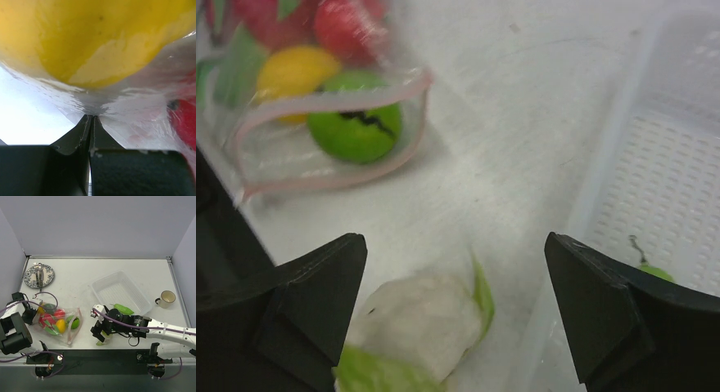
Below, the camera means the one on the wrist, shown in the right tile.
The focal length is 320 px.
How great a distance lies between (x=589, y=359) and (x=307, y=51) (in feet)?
1.024

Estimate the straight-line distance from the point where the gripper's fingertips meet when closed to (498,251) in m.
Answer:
0.165

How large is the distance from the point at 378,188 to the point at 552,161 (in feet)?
0.574

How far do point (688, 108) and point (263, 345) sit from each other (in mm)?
368

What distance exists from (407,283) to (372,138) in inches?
5.11

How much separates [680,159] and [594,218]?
0.344 ft

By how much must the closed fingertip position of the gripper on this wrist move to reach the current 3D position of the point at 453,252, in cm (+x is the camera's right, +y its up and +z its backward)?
(0.1, -3.6, -15.8)

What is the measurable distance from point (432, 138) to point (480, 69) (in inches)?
3.58

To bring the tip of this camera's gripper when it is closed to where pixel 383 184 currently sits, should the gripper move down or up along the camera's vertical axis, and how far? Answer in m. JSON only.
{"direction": "up", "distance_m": 0.029}

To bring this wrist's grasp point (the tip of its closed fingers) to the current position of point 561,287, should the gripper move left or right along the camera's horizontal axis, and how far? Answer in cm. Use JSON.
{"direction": "right", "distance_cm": 4.4}

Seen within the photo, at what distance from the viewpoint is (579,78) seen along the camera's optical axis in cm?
33.2

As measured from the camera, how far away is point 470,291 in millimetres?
298

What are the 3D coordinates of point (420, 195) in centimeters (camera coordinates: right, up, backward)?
(-3.5, -0.1, -31.9)

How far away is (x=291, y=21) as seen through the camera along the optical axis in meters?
0.283

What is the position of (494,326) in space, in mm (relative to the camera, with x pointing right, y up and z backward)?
(35, -121, -294)

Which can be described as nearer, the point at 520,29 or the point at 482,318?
the point at 482,318

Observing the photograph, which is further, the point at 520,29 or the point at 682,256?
the point at 520,29

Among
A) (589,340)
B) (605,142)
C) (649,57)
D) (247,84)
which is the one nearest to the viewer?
(589,340)

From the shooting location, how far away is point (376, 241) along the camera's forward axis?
313 millimetres

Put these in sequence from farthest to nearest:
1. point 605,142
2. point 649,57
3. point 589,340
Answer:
point 605,142 > point 649,57 > point 589,340

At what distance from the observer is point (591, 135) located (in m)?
0.321

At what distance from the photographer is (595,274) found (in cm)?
9.4

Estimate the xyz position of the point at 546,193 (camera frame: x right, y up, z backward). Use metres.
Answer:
(0.088, 0.001, -0.312)

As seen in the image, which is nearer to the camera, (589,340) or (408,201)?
(589,340)

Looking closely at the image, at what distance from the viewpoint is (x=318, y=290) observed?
0.101 m

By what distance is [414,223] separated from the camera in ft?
1.030

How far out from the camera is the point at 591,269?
97 millimetres
